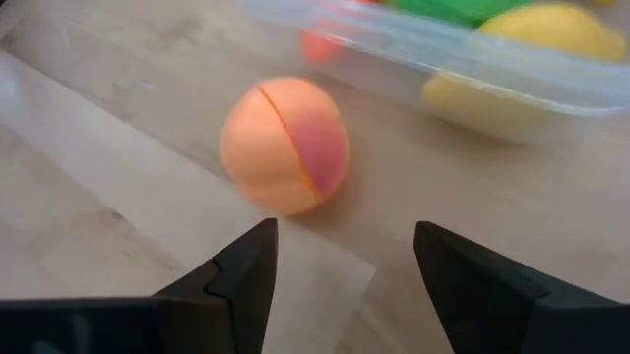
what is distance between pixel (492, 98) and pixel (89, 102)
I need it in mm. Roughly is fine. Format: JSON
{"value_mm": 243}

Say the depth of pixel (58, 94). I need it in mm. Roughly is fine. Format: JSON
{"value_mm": 230}

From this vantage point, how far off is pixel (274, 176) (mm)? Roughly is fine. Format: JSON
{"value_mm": 118}

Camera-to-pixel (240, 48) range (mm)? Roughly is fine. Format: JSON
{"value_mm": 198}

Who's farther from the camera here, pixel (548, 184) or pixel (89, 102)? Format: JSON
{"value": "pixel (89, 102)"}

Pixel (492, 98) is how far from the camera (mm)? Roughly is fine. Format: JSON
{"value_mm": 108}

